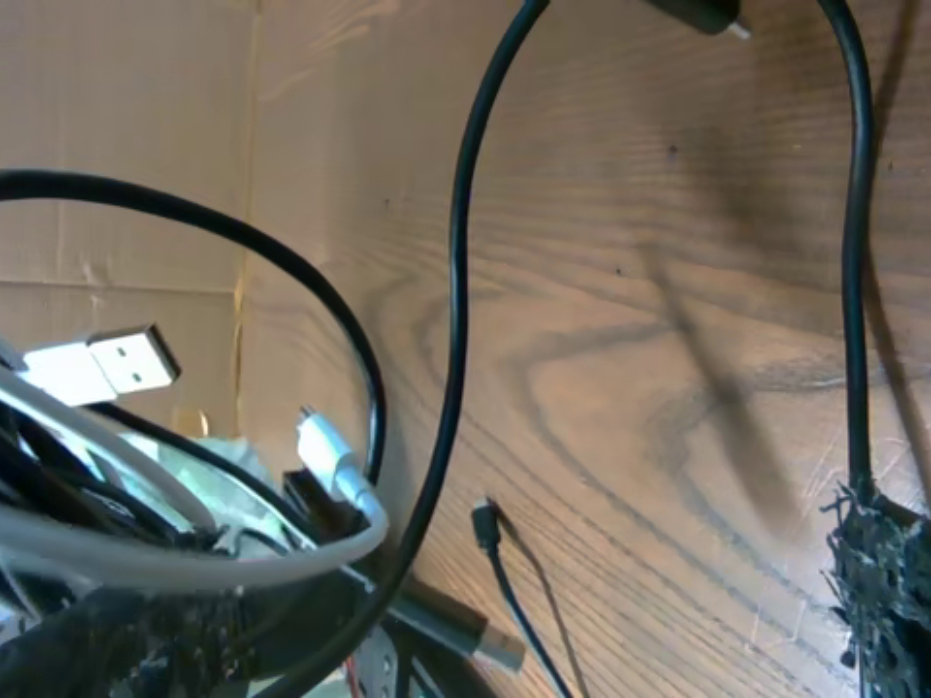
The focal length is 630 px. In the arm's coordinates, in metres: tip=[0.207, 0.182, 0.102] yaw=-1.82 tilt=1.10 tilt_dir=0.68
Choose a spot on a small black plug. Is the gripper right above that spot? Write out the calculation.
Small black plug: pixel (485, 522)
Going straight down, the gripper lands at: (893, 519)
Error right in the image ~ -0.195 m
Error up in the image ~ -0.025 m
Image right, in the arm's axes = (cos(yaw), sin(yaw)) = (cos(-1.82), sin(-1.82)) = (-0.247, -0.969)
Image up, in the arm's axes = (-sin(yaw), cos(yaw)) = (0.969, -0.247)
Move = error right * image right + error up * image up = -0.195 * (-0.247, -0.969) + (-0.025) * (0.969, -0.247) = (0.024, 0.195) m
Target = tip + move = (0.207, 0.182) + (0.024, 0.195) = (0.231, 0.377) m
Distance to move = sqrt(0.024**2 + 0.195**2) = 0.196 m
Lined up (within 0.02 m)? 0.196 >= 0.02, so no
